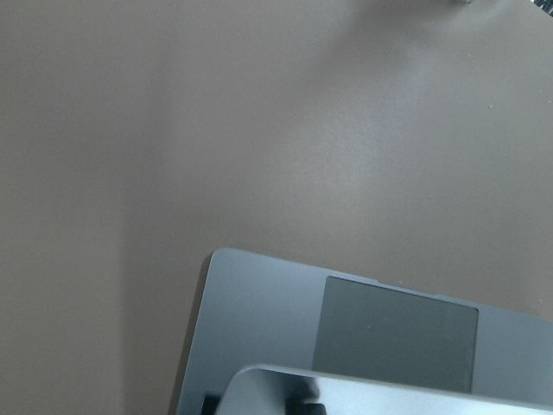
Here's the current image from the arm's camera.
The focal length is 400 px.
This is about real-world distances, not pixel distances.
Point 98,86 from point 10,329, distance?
Roughly 16.3cm in a straight line.
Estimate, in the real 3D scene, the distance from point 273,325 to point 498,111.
Best guess: 27.8cm.
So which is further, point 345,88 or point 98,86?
Looks like point 345,88.
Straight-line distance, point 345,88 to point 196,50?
~11.9cm
